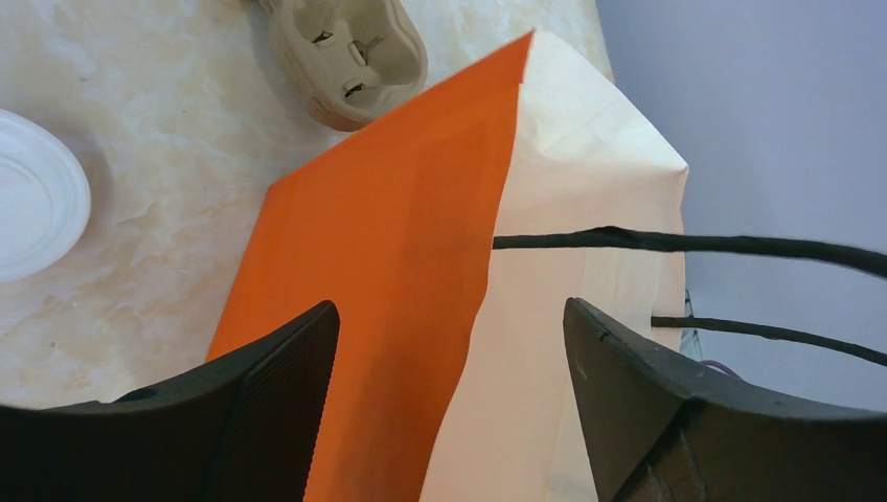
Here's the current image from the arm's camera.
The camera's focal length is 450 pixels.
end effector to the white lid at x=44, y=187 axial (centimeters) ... 11
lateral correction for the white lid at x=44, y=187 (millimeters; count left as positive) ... 229
